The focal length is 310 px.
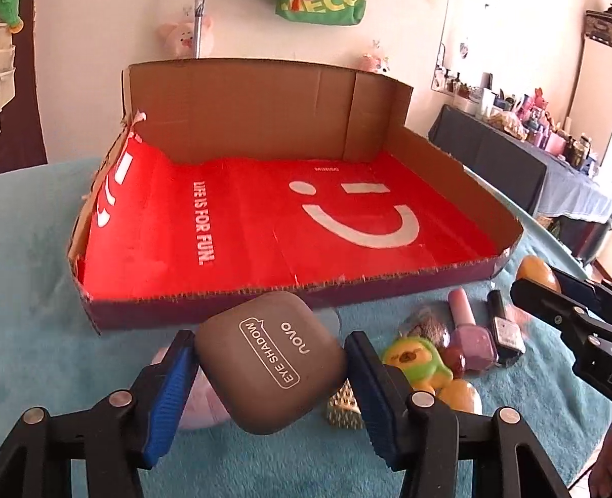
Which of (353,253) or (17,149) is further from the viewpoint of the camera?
(17,149)

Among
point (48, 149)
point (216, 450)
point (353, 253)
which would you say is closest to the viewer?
point (216, 450)

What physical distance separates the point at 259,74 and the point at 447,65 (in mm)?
1327

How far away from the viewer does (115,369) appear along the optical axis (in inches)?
5.94

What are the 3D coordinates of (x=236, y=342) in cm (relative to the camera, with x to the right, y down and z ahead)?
(-2.4, 3.2, 10.2)

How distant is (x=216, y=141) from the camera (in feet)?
1.20

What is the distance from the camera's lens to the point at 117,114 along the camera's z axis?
39.69 inches

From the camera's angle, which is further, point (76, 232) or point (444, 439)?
point (76, 232)

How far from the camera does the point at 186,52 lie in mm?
868

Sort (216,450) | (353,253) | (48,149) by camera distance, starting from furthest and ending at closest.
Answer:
1. (48,149)
2. (353,253)
3. (216,450)

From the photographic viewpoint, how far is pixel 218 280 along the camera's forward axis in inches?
8.68

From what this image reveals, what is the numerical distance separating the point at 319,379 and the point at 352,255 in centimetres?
18.0

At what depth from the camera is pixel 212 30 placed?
907mm

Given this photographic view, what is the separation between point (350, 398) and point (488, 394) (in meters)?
0.12

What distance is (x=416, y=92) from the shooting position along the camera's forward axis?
126.6 cm

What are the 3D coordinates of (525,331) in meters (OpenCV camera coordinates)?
(0.210, 0.074, 0.235)

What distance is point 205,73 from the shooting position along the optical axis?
307mm

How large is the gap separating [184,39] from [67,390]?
43.71 inches

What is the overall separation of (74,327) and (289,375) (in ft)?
0.54

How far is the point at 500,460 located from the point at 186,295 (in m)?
0.16

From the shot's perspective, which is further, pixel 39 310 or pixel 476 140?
pixel 476 140

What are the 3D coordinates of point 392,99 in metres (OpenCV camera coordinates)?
(0.128, -0.212, 0.397)

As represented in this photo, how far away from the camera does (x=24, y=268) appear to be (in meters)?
0.19
